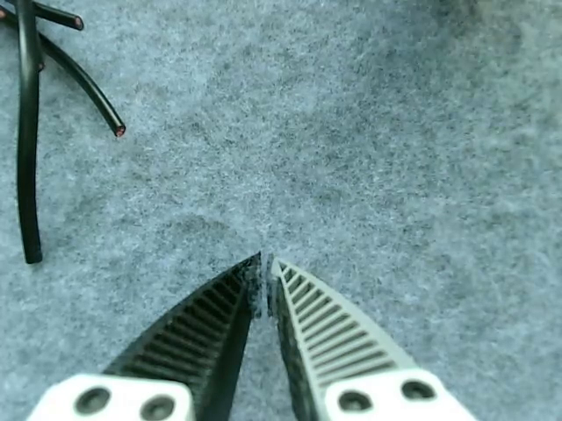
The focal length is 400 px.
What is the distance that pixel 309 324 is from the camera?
9.7cm

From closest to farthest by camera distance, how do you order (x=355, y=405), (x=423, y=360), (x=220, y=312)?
(x=355, y=405), (x=220, y=312), (x=423, y=360)

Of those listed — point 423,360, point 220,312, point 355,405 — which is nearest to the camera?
point 355,405

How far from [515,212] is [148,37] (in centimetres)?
14.2

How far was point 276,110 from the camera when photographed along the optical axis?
0.14 m

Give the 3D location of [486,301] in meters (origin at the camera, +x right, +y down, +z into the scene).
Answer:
(0.068, 0.030, 0.132)

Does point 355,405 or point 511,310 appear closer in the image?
point 355,405

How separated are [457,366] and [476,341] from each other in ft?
0.03

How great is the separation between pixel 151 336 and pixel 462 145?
0.377 ft

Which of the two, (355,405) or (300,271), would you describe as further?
(300,271)

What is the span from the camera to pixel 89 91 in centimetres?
13.2

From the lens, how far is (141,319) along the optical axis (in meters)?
0.14

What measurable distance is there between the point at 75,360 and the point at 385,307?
10.7 cm

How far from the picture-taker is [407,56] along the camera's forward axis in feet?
0.46

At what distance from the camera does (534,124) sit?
13.6 centimetres

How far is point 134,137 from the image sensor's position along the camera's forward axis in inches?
5.56

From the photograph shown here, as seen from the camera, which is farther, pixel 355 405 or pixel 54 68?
pixel 54 68

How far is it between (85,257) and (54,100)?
58mm

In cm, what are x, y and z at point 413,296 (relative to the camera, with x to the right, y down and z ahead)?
(4.4, 2.8, 13.3)

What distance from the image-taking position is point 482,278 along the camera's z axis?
13.3 centimetres

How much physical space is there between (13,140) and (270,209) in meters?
0.10

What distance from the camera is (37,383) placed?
135 mm

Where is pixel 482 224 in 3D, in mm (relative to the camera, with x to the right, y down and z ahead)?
(68, 4, 134)
